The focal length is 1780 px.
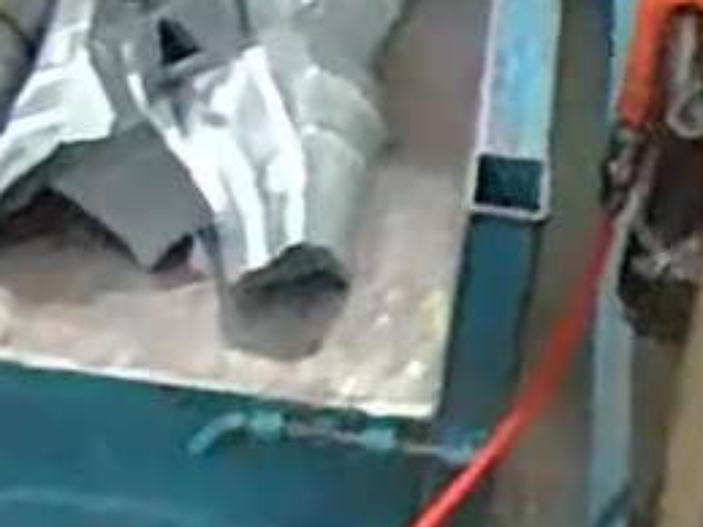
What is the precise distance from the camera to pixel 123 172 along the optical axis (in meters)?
1.26

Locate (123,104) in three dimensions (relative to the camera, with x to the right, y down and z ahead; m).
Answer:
(-0.162, -0.113, 1.271)

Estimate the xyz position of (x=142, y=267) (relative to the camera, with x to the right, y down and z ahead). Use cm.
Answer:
(-14.9, 0.3, 128.2)

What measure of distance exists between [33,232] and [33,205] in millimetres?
21

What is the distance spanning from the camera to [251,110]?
4.415 ft

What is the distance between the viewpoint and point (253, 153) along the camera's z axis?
4.438 feet

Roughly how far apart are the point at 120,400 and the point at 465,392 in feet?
0.66

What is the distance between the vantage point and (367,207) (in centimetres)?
130.2

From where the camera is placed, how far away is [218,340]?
127.9 cm

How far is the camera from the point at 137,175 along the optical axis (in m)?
1.26

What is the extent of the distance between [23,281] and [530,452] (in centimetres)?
39.6

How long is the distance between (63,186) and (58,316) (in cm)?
9.6

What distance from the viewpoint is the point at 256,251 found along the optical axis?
1.26 meters

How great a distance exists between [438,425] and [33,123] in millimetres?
420

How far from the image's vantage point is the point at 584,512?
1.13 m

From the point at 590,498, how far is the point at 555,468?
0.105 feet

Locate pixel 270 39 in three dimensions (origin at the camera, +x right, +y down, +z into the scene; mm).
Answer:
(-62, -172, 1366)

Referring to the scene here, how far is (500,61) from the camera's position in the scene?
3.103 feet
